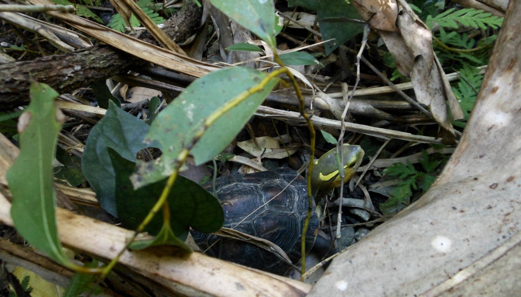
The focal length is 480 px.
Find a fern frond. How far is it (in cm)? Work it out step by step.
Position in the image: (464, 19)
Endpoints: (427, 19), (502, 20)
Span in pixels = sqrt((502 - 427)^2 + (20 - 19)^2) = 75 px
Actual span: about 9.9 cm
Distance = focal length * actual span / span in pixels = 480 * 9.9 / 75 = 63.4 cm
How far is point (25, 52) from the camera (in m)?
0.714
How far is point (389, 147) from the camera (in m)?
0.745
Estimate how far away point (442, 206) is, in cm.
42.4
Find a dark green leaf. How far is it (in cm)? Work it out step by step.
Position in the image: (195, 115)
Endpoints: (132, 178), (259, 71)
Span in pixels = sqrt((259 - 132)^2 + (178 - 71)^2) = 166 px
Actual span: about 11.2 cm
Distance = focal length * actual span / span in pixels = 480 * 11.2 / 166 = 32.4 cm
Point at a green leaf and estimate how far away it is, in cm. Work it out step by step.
Position in the image: (37, 174)
Endpoints: (37, 84), (37, 248)
Span in pixels = 248 - 84 = 164 px
Actual span: about 12.2 cm
Distance = focal length * actual span / span in pixels = 480 * 12.2 / 164 = 35.7 cm
